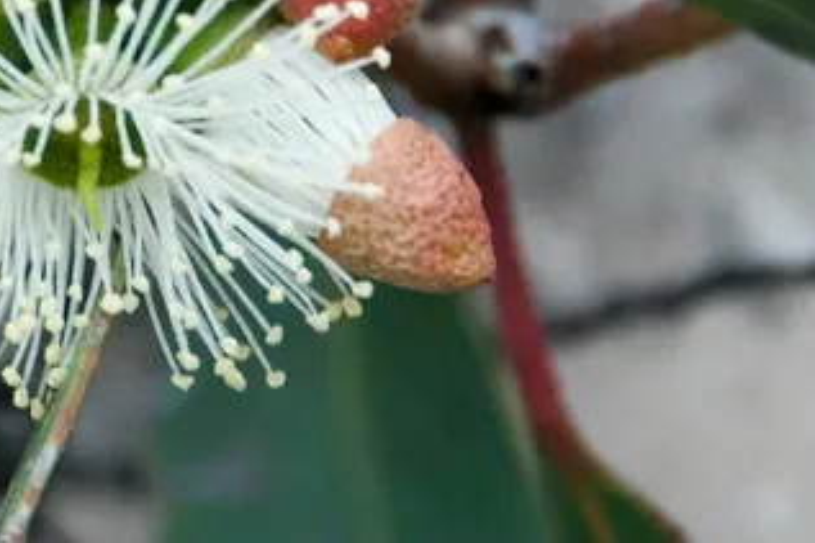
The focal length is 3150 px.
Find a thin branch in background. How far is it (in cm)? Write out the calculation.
Pixel: (536, 335)
Opposite edges: (464, 124), (608, 531)
Size in pixels = √((608 − 464)² + (531 − 124)²) = 432 px
True size ≈ 3.0 cm
Distance from the camera = focal length × true size ÷ size in pixels = 3150 × 3.0 ÷ 432 = 21.9 cm
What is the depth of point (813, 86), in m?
0.279
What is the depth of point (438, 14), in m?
0.211
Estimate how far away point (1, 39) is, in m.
0.158
